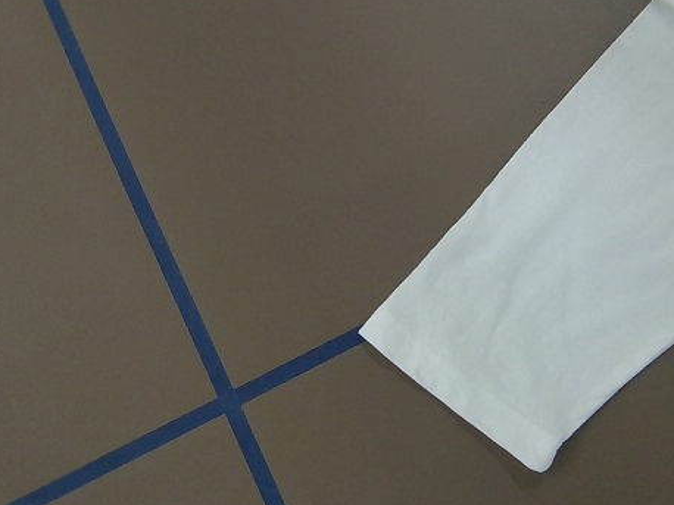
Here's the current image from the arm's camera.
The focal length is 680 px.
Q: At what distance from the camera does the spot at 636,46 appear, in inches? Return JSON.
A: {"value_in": 17.2}
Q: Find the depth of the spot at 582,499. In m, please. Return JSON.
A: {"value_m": 0.378}
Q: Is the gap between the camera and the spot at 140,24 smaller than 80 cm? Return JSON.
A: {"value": true}
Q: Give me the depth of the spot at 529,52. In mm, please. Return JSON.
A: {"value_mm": 440}
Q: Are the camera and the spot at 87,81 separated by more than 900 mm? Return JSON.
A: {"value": false}
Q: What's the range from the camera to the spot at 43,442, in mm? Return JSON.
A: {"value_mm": 403}
